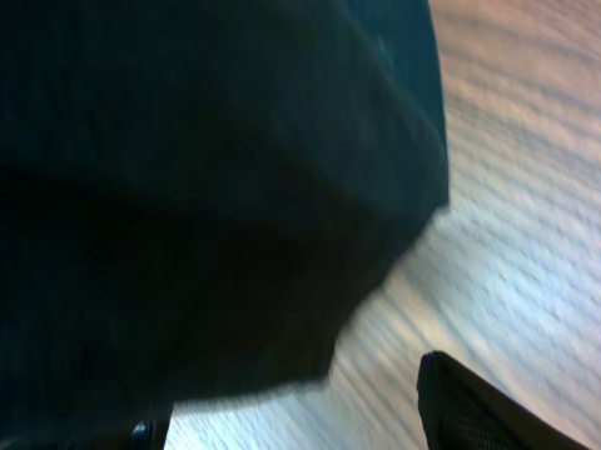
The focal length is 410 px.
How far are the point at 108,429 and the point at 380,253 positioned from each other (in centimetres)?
13.2

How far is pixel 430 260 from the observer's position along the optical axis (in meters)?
0.177

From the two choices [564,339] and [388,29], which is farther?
[388,29]

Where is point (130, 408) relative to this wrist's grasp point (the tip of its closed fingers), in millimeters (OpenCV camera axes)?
(-29, -1, -22)

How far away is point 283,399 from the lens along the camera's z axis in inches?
7.25

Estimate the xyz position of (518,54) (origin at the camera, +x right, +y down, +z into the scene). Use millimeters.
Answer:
(97, -76, 180)

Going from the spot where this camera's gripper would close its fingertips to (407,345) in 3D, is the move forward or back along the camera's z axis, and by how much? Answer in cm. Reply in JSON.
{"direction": "forward", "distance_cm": 7.9}

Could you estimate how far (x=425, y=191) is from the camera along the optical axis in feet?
0.584

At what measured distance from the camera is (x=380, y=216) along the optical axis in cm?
17.7

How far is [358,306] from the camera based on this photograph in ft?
0.587

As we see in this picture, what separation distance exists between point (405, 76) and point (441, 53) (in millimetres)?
23

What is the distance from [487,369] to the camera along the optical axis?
0.538 feet

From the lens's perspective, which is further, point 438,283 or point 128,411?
point 438,283

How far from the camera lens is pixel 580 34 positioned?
0.574ft

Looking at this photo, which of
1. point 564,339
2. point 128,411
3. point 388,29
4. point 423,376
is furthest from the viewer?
point 388,29

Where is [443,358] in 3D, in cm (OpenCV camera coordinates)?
(3.0, 2.8, 8.6)

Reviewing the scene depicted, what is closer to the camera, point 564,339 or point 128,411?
point 128,411

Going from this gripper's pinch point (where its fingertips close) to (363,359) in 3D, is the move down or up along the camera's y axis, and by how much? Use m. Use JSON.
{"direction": "down", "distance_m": 0.024}

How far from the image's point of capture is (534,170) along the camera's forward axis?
171mm

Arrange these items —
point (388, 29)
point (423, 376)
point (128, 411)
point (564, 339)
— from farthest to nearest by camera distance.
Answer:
point (388, 29)
point (564, 339)
point (423, 376)
point (128, 411)

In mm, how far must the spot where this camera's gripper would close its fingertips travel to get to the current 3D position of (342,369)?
91

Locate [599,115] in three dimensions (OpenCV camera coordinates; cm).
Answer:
(12.3, -4.5, 16.8)

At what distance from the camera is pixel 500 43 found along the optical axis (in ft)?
0.602

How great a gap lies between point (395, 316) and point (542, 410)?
6.5 centimetres

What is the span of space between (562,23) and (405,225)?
0.370ft

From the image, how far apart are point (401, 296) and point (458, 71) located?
0.106 metres
